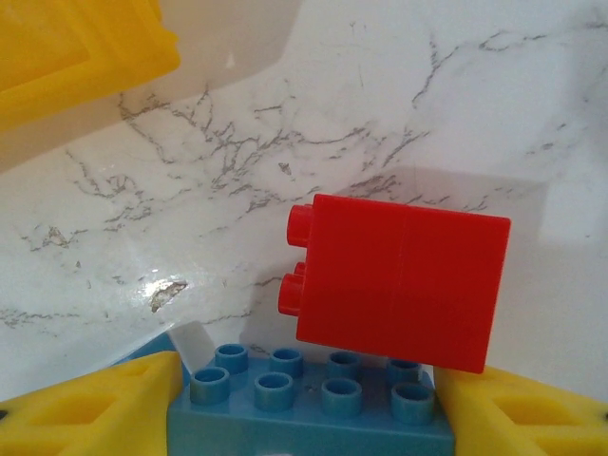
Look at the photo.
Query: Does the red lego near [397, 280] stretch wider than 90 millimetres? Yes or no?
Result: No
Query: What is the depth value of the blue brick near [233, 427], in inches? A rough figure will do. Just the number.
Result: 3
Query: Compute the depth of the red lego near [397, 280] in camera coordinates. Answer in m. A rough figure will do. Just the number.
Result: 0.07
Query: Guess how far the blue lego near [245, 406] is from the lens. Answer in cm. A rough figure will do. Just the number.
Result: 9
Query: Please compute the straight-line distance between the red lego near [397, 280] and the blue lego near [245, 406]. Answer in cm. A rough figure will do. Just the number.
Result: 5
